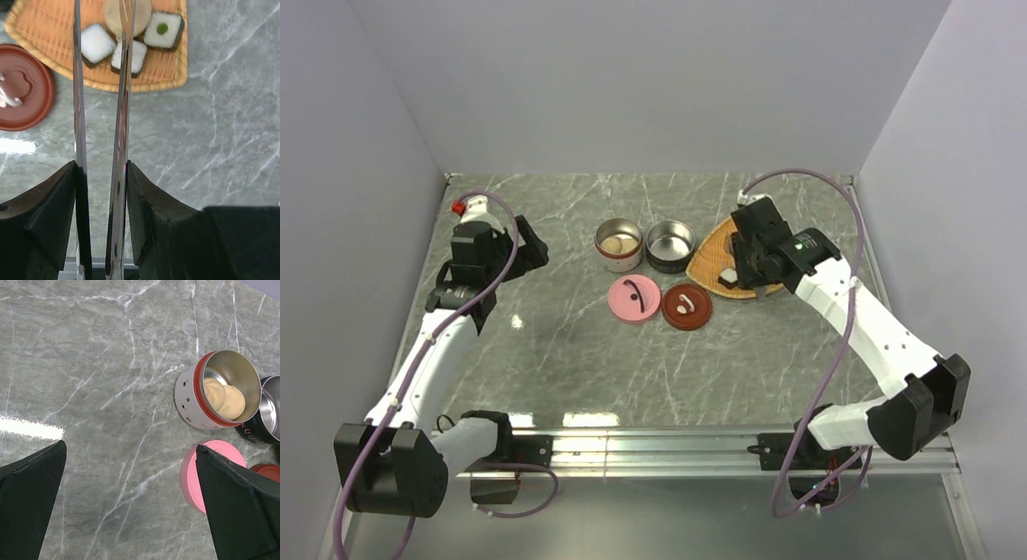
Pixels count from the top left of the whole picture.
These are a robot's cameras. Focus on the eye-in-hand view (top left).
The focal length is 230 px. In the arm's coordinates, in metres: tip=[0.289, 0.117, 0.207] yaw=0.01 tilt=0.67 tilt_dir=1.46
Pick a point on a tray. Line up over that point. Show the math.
Tray: at (52, 35)
Going straight down, the gripper lands at: (94, 123)
Error right in the picture ≈ -0.051 m
Error up in the picture ≈ 0.118 m
Picture right, in the arm's axes = (cos(yaw), sin(yaw)) = (cos(0.01), sin(0.01)) = (1.000, 0.010)
Picture up, in the arm's axes = (-sin(yaw), cos(yaw)) = (-0.010, 1.000)
Move = error right × picture right + error up × picture up = -0.051 × (1.000, 0.010) + 0.118 × (-0.010, 1.000) = (-0.052, 0.117) m
Goal = tip + move = (0.289, 0.117) + (-0.052, 0.117) = (0.237, 0.234) m
Length of the move = √((-0.052)² + 0.117²) = 0.128 m
Lined up to begin with (within 0.02 m)? 0.128 ≥ 0.02, so no
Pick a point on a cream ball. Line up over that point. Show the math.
Cream ball: at (142, 11)
Going straight down, the gripper lands at: (94, 123)
Error right in the picture ≈ 0.059 m
Error up in the picture ≈ 0.140 m
Picture right, in the arm's axes = (cos(yaw), sin(yaw)) = (cos(0.01), sin(0.01)) = (1.000, 0.010)
Picture up, in the arm's axes = (-sin(yaw), cos(yaw)) = (-0.010, 1.000)
Move = error right × picture right + error up × picture up = 0.059 × (1.000, 0.010) + 0.140 × (-0.010, 1.000) = (0.058, 0.141) m
Goal = tip + move = (0.289, 0.117) + (0.058, 0.141) = (0.347, 0.258) m
Length of the move = √(0.058² + 0.141²) = 0.152 m
Lined up to begin with (within 0.02 m)? 0.152 ≥ 0.02, so no
